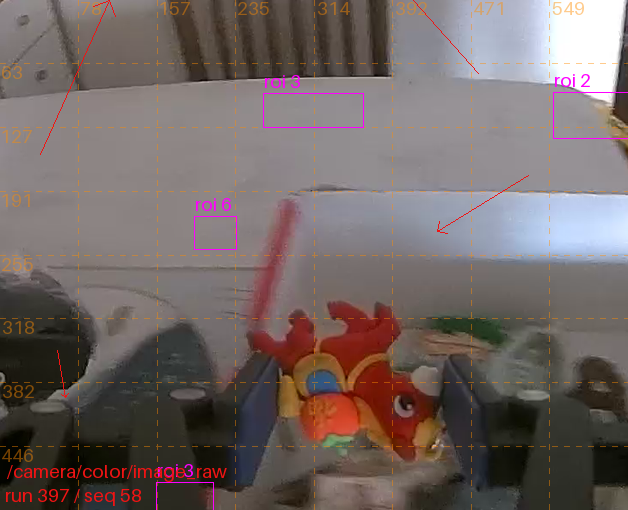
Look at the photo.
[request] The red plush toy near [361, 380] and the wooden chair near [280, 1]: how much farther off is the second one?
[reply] Roughly 43.5in
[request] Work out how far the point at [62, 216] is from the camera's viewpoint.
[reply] Roughly 22.2in
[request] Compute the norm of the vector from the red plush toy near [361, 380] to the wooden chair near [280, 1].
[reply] Roughly 48.7in
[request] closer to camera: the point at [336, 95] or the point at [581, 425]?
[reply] The point at [581, 425]
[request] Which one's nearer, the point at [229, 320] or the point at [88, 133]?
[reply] The point at [229, 320]
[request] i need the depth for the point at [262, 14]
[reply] Roughly 50.0in
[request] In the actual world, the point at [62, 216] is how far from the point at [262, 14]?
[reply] Roughly 33.7in
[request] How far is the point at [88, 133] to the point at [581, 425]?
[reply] Roughly 26.4in
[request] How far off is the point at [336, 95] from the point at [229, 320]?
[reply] Roughly 12.1in
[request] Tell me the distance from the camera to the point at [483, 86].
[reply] Roughly 25.1in
